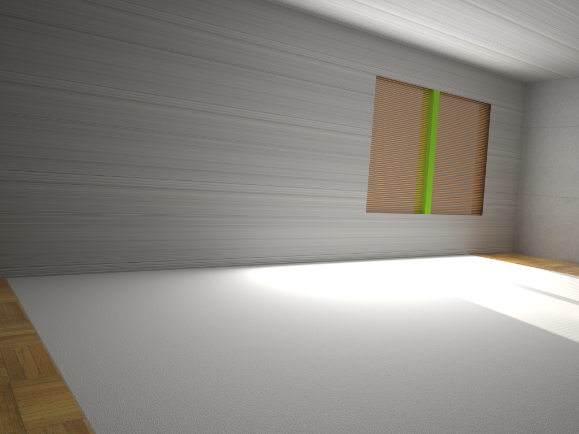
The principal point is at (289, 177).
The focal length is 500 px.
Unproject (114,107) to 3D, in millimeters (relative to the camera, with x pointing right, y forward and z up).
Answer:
(-1727, 4932, 685)

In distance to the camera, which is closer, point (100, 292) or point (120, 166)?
point (100, 292)

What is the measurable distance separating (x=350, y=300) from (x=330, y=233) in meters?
2.09

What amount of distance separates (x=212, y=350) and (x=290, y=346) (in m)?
0.52

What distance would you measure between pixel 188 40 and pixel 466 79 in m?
4.90

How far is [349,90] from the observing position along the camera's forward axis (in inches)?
264

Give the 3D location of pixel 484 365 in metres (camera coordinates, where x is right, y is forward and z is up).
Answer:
(1.24, 3.17, -1.19)

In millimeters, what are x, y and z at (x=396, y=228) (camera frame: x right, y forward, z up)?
(1574, 7383, -753)

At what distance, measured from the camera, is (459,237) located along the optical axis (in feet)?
27.2

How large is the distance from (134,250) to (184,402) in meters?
2.98

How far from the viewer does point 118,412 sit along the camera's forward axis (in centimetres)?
222

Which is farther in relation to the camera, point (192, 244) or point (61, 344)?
point (192, 244)

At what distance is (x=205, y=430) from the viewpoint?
2.12m

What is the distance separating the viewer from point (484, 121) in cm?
892

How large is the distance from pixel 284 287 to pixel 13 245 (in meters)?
2.50

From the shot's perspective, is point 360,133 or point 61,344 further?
point 360,133

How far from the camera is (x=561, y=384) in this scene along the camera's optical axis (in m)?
2.94

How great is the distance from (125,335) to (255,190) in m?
2.92

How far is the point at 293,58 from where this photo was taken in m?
6.16

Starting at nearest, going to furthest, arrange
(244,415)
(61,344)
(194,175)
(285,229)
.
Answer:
(244,415)
(61,344)
(194,175)
(285,229)

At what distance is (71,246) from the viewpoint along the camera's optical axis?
476 centimetres

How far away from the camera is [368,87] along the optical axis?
22.7ft

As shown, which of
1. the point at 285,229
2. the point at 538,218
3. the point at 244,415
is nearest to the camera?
the point at 244,415
